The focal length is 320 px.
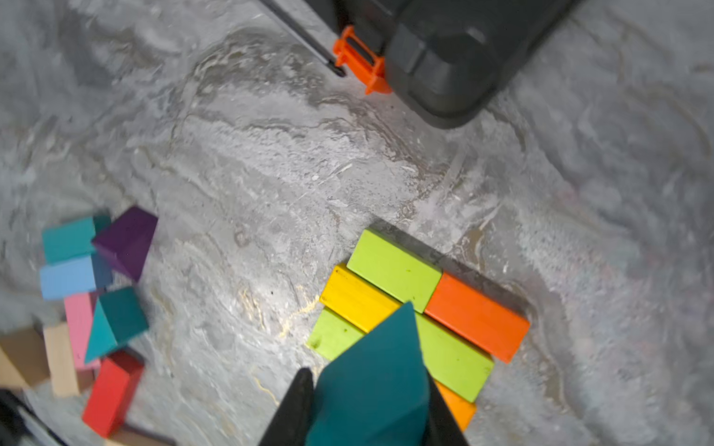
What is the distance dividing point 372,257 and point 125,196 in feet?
0.724

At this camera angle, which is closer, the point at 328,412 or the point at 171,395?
the point at 328,412

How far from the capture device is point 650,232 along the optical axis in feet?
0.650

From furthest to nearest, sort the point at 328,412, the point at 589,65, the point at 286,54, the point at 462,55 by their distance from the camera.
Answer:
the point at 286,54 > the point at 589,65 > the point at 462,55 > the point at 328,412

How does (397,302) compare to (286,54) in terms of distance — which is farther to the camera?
(286,54)

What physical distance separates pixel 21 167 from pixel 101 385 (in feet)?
0.662

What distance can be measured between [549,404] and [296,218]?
0.702 ft

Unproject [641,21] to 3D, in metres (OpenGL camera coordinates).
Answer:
(0.185, 0.122, -0.194)

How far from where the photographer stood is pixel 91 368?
0.284 metres

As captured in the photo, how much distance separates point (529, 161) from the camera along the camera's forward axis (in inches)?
8.28

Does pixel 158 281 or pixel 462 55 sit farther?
pixel 158 281

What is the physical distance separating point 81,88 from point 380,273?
1.001ft

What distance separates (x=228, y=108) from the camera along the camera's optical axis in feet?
0.830

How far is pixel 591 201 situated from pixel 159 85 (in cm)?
34.2

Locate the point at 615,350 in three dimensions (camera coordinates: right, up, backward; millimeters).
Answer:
(168, -77, -205)

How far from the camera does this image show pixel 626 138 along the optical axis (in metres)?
0.198

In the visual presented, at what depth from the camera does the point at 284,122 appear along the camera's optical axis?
0.800 ft

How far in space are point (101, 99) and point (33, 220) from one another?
12.3 centimetres

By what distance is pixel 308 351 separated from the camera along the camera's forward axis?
247mm

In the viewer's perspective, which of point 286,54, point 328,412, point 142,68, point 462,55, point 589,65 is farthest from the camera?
point 142,68

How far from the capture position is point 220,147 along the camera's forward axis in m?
0.255

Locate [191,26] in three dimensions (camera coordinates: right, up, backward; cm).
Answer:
(-13.8, 15.3, -25.7)

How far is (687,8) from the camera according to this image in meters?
0.189
